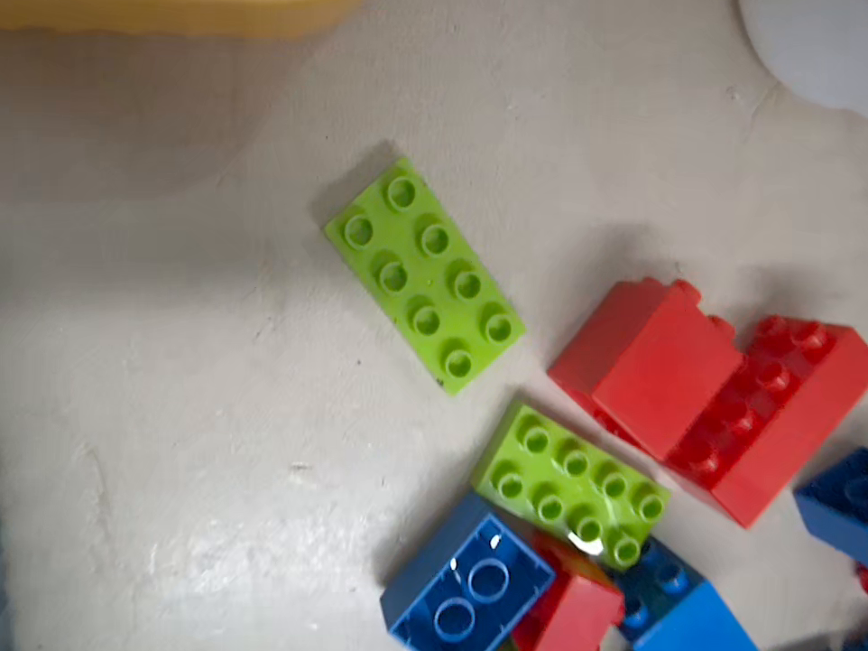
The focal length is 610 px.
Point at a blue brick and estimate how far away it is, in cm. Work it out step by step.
Pixel: (456, 601)
Edges: (420, 552), (512, 629)
Apparent span = √((512 − 420)² + (629 − 552)²) = 120 px
Actual span ≈ 3.8 cm
Distance = focal length × actual span / apparent span = 610 × 3.8 / 120 = 19.3 cm
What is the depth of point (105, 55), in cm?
17.0
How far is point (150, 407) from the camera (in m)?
0.188
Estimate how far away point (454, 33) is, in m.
0.183
